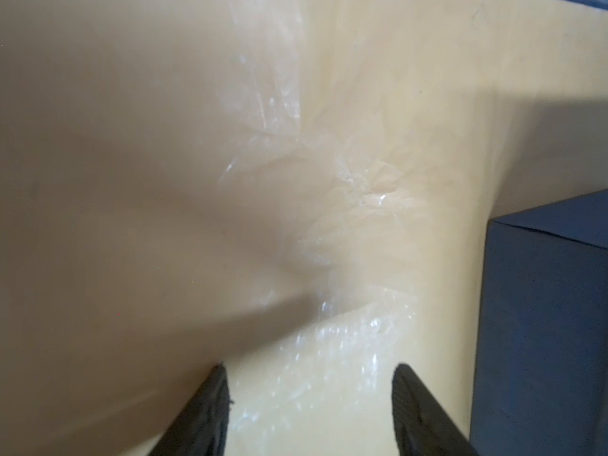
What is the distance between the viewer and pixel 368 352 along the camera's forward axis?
127 millimetres

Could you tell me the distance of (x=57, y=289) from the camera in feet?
0.252

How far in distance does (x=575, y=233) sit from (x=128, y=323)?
157mm

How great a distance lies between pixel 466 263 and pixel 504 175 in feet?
0.140

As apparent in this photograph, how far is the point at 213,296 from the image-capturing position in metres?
0.094

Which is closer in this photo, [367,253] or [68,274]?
[68,274]

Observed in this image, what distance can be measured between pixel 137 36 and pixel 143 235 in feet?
0.146

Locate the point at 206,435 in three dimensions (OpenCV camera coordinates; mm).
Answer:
(-21, 41, 71)

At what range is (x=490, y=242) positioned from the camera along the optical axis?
144 mm

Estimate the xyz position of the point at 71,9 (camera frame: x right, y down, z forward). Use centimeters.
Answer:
(-4.9, -4.4, 6.6)

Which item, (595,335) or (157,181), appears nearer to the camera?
(157,181)

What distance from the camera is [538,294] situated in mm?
128

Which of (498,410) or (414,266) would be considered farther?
(498,410)

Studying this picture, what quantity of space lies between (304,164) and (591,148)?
7.29 inches

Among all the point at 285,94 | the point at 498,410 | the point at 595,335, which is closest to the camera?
the point at 285,94

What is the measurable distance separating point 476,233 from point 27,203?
0.516 ft

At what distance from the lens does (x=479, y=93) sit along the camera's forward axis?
0.124 m

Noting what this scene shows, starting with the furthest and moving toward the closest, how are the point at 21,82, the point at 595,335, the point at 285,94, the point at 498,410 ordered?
the point at 498,410 > the point at 595,335 > the point at 285,94 > the point at 21,82

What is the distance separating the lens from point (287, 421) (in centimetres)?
11.6

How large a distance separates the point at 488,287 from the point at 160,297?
0.141m

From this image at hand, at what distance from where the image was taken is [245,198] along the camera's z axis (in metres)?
0.091

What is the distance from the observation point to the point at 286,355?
4.32 inches

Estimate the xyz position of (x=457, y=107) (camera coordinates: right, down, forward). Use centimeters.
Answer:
(6.1, -4.5, 12.0)
